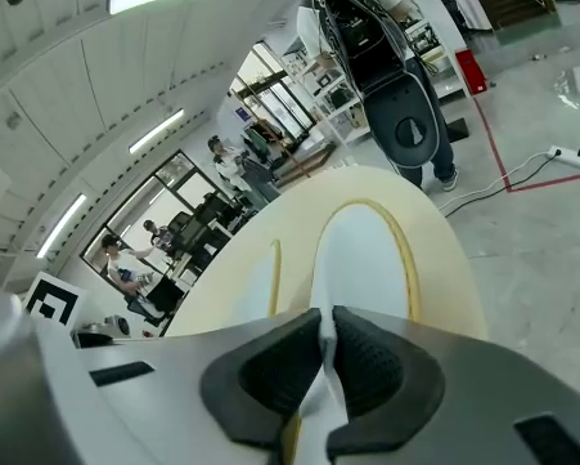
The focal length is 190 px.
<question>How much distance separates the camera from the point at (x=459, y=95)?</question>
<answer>About 1.481 m from the camera.</answer>
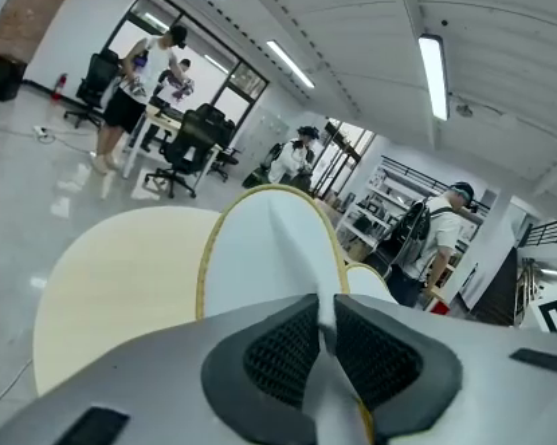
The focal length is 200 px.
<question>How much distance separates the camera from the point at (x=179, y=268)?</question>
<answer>About 0.469 m from the camera.</answer>
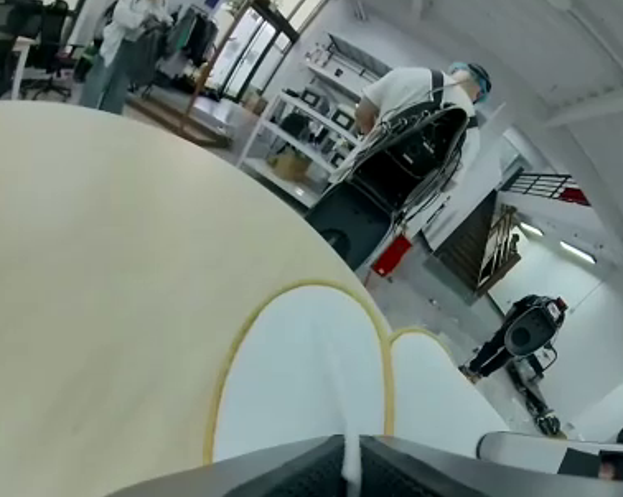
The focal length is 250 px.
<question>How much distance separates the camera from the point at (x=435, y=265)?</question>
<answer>About 4.718 m from the camera.</answer>
